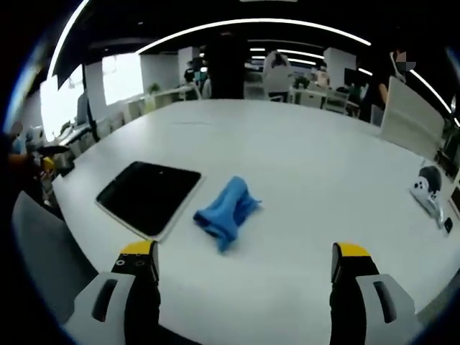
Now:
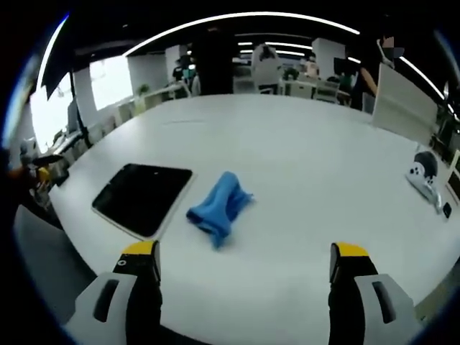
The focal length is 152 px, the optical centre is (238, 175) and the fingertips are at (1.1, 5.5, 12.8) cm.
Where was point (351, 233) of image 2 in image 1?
[354, 238]
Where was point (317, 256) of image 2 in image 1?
[319, 263]
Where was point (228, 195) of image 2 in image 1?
[236, 200]
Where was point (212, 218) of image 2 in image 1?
[219, 222]
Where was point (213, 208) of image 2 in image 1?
[221, 212]
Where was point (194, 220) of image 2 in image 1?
[201, 223]
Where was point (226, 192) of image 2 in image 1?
[235, 197]
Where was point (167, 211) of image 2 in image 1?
[173, 212]
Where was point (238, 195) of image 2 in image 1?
[247, 201]
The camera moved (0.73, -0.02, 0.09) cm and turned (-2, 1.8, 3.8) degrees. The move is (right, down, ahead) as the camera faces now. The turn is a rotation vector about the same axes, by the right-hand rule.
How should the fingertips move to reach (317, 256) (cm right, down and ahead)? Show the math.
Same point in image 1: (319, 263)
Lens distortion: too large to triangulate
Estimated depth: about 15.0 cm
Right of the camera: about 9.7 cm
Down from the camera: about 10.1 cm
Offset = (right, down, depth) - fingertips = (9.7, 10.1, 15.0) - (1.1, 5.5, 12.8) = (8.6, 4.6, 2.2) cm
Between the fingers? no
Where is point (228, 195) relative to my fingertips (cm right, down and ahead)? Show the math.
Same point in image 1: (236, 200)
Lens distortion: small
With the camera's turn undone = (236, 200) rotated by (2, -1.8, -3.8) degrees = (233, 195)
Shift in x = 233 - 228 = 5 px, too small to triangulate
Estimated depth: about 21.1 cm
Right of the camera = (x - centre x) * depth / focal length = (228 - 238) * 21.1 / 152 = -1.4 cm
Down from the camera = (y - centre y) * depth / focal length = (195 - 175) * 21.1 / 152 = 2.8 cm
Offset = (right, down, depth) - fingertips = (-1.4, 2.8, 21.1) - (1.1, 5.5, 12.8) = (-2.5, -2.7, 8.3) cm
Between the fingers? no
